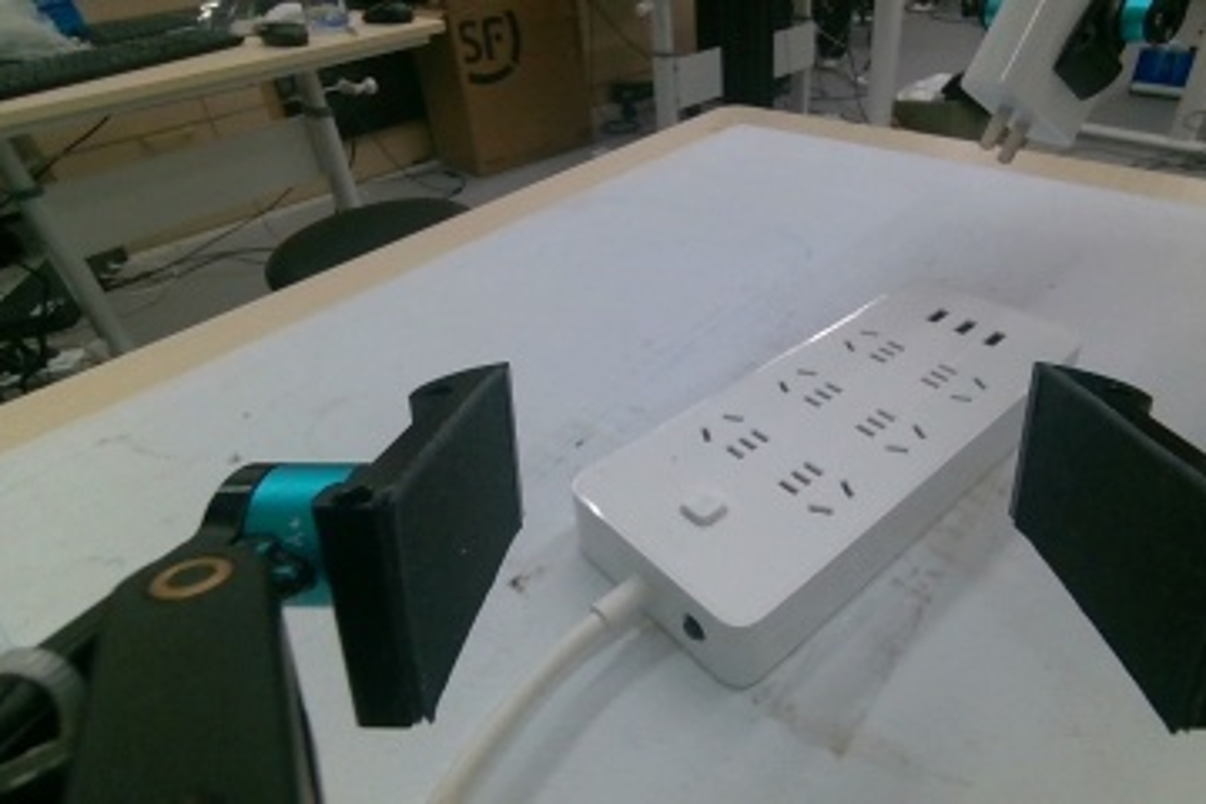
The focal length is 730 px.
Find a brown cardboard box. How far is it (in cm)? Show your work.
Pixel: (504, 68)
Edges: (426, 92), (585, 72)
Span in pixels = sqrt((585 - 426)^2 + (92 - 72)^2) = 160 px
True span ≈ 58.5 cm
Distance = focal length * true span / span in pixels = 730 * 58.5 / 160 = 266.9 cm
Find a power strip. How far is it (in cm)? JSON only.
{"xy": [775, 494], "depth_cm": 24.1}
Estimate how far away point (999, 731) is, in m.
0.204
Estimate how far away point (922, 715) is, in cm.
20.9
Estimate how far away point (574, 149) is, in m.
2.823
